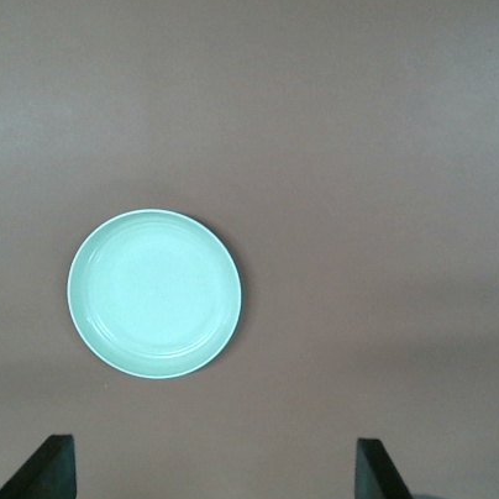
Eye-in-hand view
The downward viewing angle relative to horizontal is 82 deg.
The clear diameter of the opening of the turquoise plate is 188 millimetres.
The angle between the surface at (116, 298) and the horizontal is 2 deg.
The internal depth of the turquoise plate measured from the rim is 20 millimetres.
